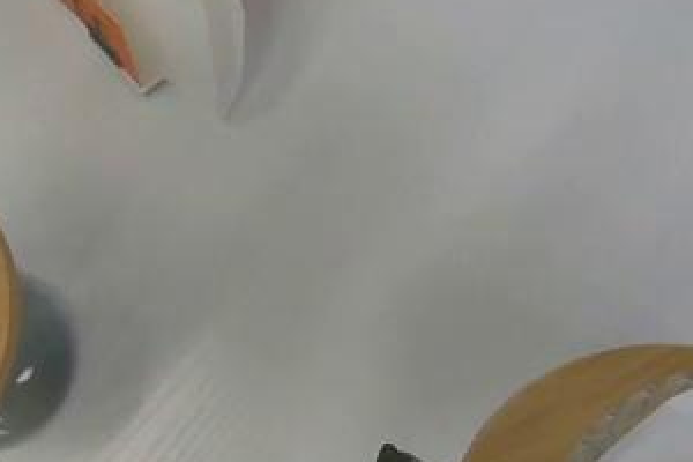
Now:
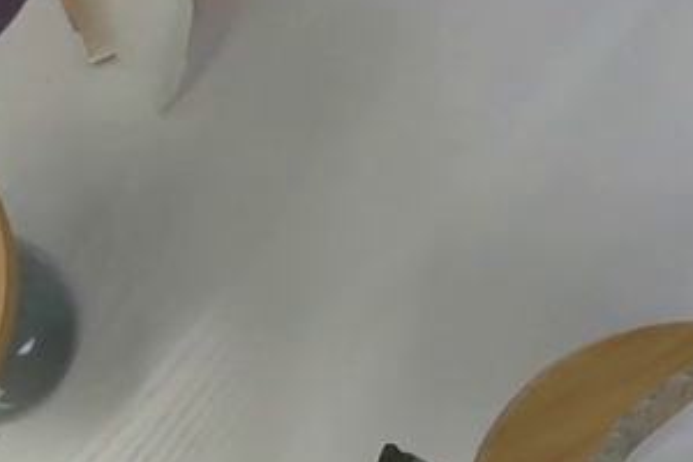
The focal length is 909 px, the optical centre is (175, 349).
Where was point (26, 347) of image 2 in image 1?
[24, 376]
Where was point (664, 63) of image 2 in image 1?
[632, 100]
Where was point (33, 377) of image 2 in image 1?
[32, 404]
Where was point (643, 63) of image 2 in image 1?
[613, 100]
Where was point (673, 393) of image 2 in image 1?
[634, 410]
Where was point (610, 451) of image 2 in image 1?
out of view
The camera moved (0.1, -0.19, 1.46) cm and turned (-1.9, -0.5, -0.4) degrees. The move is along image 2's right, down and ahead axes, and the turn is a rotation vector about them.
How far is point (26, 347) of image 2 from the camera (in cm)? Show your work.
Match in image 1: (24, 376)
Lens distortion: small
With the camera's turn undone = (24, 376) rotated by (1.9, 0.5, 0.4) degrees = (32, 345)
Parallax in x = 32 - 26 = 6 px, too small to triangulate
Depth ~ 41.8 cm
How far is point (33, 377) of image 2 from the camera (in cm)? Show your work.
Match in image 1: (32, 404)
Lens distortion: small
With the camera's turn undone = (32, 404) rotated by (1.9, 0.5, 0.4) degrees = (40, 373)
Parallax in x = 40 - 33 = 7 px, too small to triangulate
Depth ~ 41.7 cm
